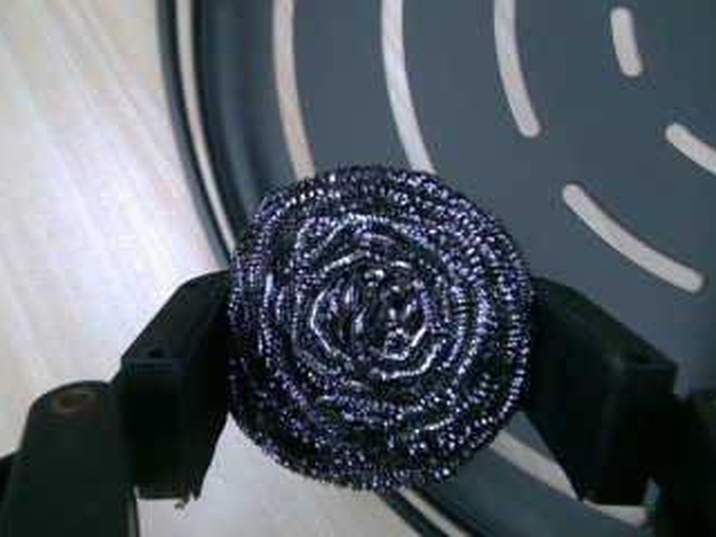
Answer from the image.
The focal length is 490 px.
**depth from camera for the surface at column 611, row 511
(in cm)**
approximately 17.0 centimeters

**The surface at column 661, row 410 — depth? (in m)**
approximately 0.068 meters

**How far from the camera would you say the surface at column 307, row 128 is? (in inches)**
approximately 6.9 inches

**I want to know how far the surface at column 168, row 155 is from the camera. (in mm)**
approximately 177 millimeters

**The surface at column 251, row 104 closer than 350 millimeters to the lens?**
yes

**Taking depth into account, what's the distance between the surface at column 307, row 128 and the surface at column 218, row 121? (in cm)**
approximately 3.3 centimeters

